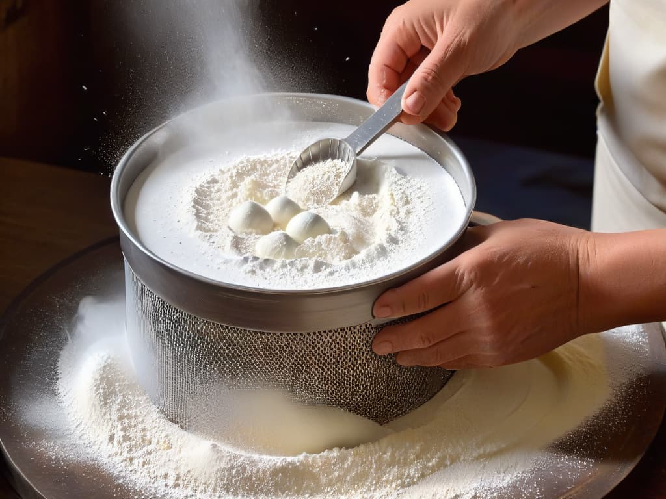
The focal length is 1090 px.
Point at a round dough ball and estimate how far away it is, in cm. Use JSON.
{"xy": [307, 226], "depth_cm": 77.6}
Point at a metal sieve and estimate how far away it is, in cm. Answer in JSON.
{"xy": [268, 323], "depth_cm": 71.3}
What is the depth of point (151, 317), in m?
0.77
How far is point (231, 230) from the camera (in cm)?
79.1
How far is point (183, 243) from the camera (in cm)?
77.7
